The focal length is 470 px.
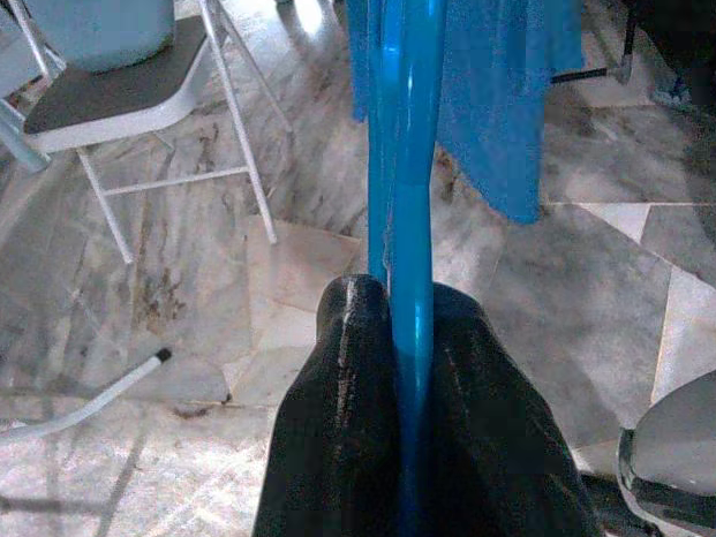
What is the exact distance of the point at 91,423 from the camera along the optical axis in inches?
35.48

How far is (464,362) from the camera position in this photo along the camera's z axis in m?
0.066

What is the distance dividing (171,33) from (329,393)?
1.043 m

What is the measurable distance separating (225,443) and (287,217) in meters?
0.512

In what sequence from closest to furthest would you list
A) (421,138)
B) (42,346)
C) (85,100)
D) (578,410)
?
(421,138)
(578,410)
(85,100)
(42,346)

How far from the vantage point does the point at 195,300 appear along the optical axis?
1.009 meters

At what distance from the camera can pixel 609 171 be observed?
1.006 m

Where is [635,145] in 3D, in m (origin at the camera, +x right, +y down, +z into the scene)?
(0.619, -0.274, 1.027)

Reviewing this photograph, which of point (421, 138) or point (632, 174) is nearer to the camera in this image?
point (421, 138)

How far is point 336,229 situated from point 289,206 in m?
0.142

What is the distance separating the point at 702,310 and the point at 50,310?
1330 mm

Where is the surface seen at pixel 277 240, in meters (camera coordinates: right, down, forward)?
(-0.181, -0.064, 1.061)

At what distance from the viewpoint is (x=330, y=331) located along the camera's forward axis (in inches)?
2.77

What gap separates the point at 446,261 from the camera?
97.6 cm

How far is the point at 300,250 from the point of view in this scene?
1034 millimetres

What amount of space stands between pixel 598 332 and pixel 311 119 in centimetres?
89.9

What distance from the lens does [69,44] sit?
88.8cm

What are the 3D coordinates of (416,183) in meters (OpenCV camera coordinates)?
(0.010, -0.014, 0.076)

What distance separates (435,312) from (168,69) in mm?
954

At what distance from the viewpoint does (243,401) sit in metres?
0.870

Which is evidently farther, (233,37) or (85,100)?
(233,37)

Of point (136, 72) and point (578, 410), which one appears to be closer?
point (578, 410)

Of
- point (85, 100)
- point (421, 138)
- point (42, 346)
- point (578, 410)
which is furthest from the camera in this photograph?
point (42, 346)
